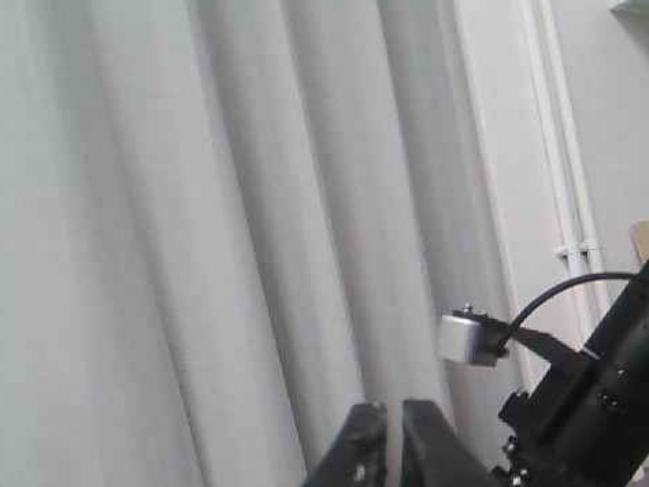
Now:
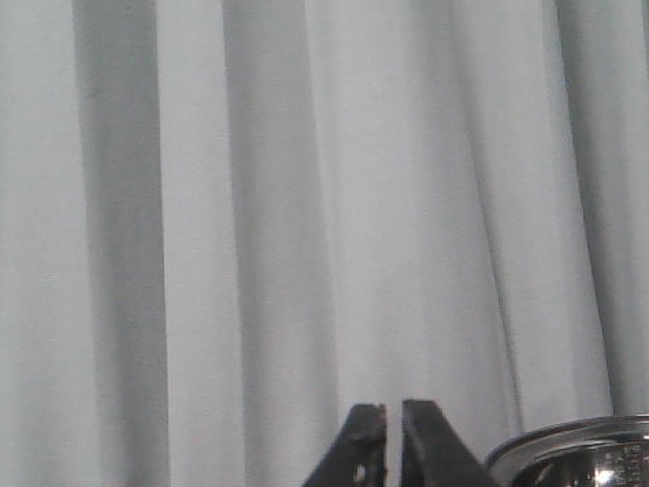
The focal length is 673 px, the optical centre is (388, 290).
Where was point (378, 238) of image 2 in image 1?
[37, 377]
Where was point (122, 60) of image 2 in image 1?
out of view
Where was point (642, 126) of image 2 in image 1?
[321, 244]
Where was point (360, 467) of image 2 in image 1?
on the gripper
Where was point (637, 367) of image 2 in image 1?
hidden
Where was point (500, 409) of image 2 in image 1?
out of view
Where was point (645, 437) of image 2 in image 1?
out of view
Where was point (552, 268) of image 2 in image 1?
[244, 389]
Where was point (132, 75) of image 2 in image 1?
out of view
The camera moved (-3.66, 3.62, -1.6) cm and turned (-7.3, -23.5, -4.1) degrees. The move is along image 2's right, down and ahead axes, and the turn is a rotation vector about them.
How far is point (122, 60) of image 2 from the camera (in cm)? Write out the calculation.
In image 1: out of view, so can't triangulate
Depth ~ 70.3 cm
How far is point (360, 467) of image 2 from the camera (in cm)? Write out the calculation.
In image 1: it moves with the camera, so can't triangulate
Depth ~ 8.7 cm
